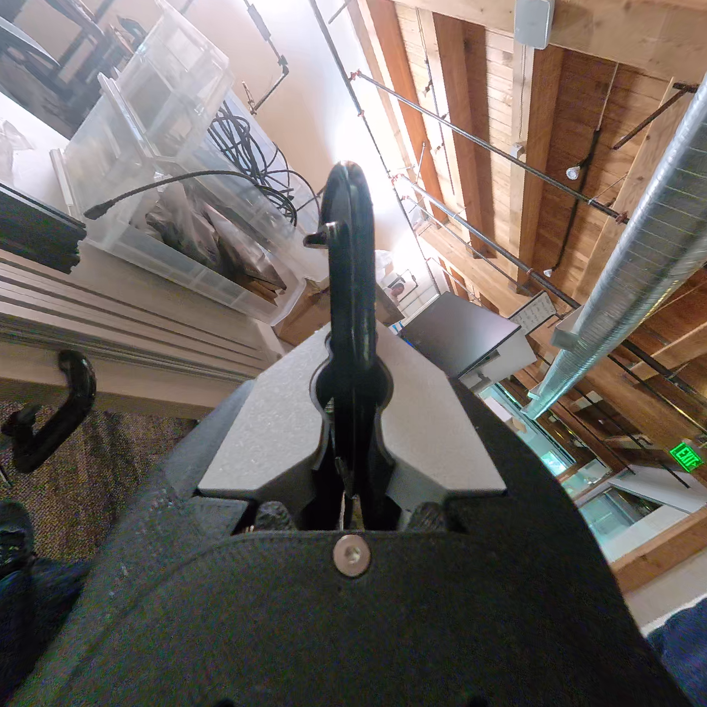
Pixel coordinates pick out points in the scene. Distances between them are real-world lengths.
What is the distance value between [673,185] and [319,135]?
4.423 metres

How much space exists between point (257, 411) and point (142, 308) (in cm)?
45.2

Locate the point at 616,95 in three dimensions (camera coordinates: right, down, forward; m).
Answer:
(2.074, -2.047, 2.407)

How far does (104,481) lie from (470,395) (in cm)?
123.7

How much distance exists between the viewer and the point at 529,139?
303.2 cm

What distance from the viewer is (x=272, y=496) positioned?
66mm

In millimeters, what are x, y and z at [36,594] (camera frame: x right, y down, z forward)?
(-489, 372, 470)

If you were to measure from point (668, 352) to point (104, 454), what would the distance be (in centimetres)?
526.4

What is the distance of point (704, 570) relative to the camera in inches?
159.11

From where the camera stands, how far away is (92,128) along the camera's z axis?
553mm

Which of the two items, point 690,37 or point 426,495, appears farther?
point 690,37

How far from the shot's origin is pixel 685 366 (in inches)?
150.60

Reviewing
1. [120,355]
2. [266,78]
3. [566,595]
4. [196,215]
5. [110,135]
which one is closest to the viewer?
[566,595]

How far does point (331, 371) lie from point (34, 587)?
0.719 metres

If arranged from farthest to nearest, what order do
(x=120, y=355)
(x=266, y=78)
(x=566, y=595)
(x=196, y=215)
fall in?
(x=266, y=78) > (x=196, y=215) > (x=120, y=355) > (x=566, y=595)

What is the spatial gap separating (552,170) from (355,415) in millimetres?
4585

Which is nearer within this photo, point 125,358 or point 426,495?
point 426,495

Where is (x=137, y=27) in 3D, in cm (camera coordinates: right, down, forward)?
(-163.4, -246.3, 224.9)

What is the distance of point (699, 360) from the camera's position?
12.105 feet

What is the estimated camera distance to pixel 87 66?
274.1 cm

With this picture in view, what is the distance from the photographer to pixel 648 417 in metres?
4.634

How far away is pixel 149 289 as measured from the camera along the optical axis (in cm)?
50.0

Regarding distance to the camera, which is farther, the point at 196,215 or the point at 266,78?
the point at 266,78
